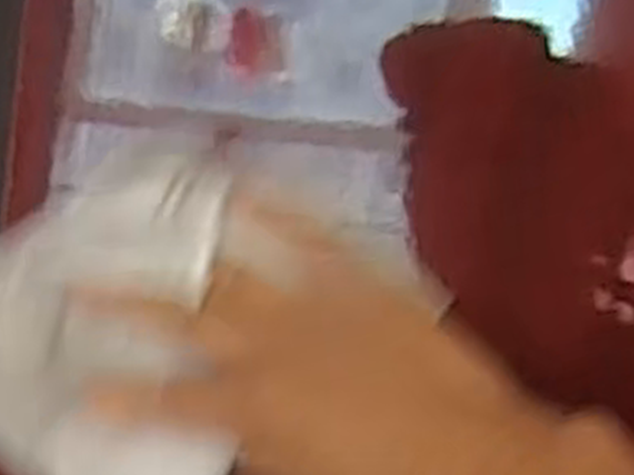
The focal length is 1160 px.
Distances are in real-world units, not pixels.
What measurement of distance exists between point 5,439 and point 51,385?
0.03m

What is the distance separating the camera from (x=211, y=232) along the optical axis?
1.326 feet

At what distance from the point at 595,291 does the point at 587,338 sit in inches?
0.67

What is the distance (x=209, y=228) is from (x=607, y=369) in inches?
5.88

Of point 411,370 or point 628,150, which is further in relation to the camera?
point 628,150

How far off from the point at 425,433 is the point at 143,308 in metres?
0.11

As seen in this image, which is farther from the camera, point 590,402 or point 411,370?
point 590,402

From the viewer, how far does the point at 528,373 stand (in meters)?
0.44

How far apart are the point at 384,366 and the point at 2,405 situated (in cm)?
14.4

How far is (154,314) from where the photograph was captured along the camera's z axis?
40.8cm

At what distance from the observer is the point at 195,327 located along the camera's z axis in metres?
0.40

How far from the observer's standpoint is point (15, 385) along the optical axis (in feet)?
1.37

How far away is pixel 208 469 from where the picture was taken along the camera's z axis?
0.41 m

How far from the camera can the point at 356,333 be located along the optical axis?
1.267ft

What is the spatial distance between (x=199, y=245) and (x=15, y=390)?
3.56 inches

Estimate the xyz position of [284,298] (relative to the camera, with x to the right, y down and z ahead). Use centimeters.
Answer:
(-1.2, 2.1, 40.0)

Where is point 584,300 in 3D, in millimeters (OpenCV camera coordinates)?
(92, 23, 434)

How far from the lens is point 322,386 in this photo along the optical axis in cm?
38.0

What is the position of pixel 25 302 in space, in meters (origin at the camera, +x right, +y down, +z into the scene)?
(-0.108, 0.024, 0.419)

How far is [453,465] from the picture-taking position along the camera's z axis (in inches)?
13.84
